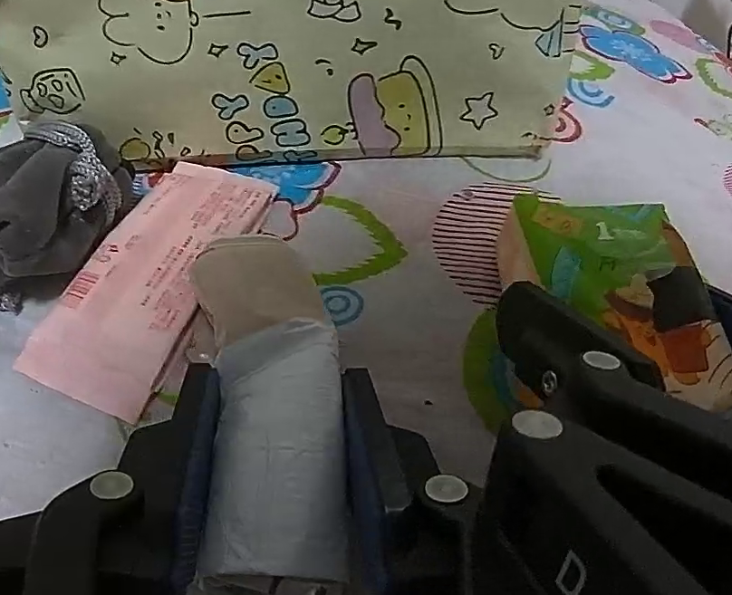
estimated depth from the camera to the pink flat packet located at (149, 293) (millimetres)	138
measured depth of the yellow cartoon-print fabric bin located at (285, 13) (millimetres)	148
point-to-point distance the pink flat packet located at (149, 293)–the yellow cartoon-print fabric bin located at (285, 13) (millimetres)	90
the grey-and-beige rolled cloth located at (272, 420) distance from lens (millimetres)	102
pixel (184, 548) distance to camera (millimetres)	71
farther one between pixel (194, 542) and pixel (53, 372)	pixel (53, 372)
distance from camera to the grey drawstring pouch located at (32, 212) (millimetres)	123
